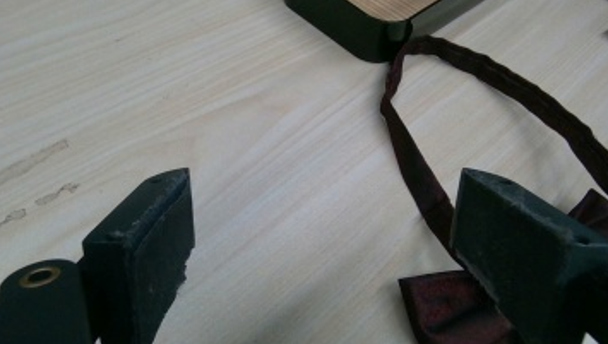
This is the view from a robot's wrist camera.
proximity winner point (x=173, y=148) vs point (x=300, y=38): point (x=173, y=148)
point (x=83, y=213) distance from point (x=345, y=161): 12.4 centimeters
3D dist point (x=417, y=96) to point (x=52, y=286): 20.6 centimeters
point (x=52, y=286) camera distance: 5.9 centimeters
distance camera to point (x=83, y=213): 15.9 centimeters
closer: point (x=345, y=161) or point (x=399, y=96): point (x=345, y=161)
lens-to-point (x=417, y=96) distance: 22.3 centimeters
